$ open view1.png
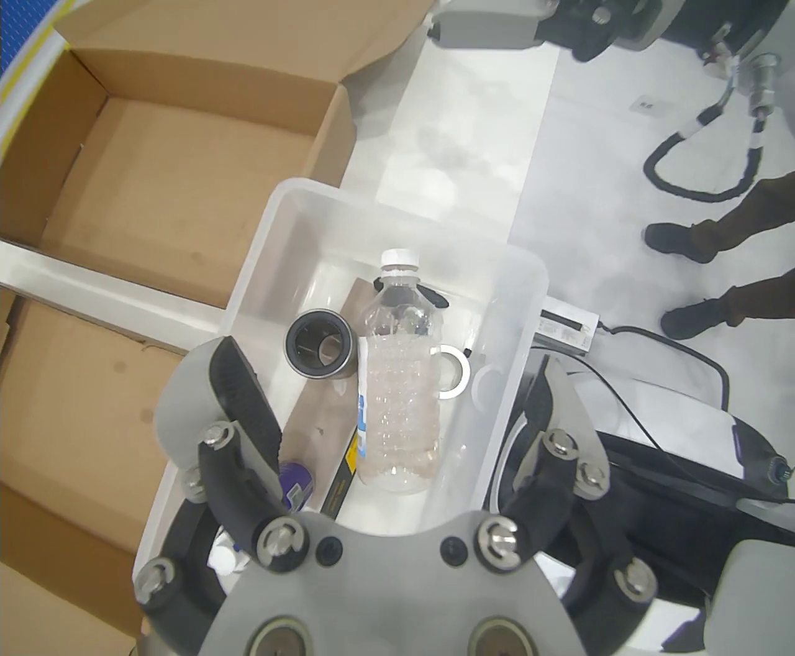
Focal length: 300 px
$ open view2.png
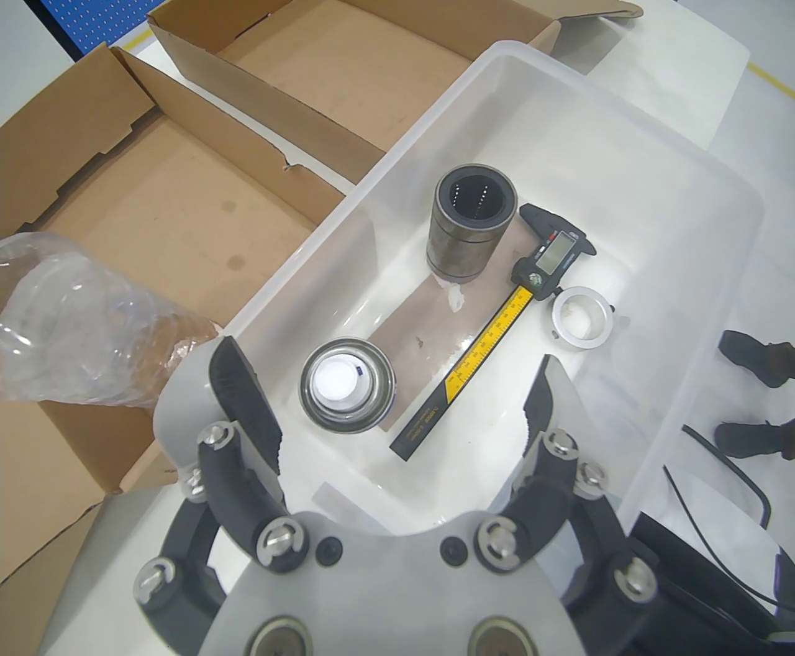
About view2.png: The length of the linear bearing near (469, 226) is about 8.3 cm.
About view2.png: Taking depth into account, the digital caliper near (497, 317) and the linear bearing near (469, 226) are 8.1 cm apart.
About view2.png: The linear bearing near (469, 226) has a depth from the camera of 17.4 cm.
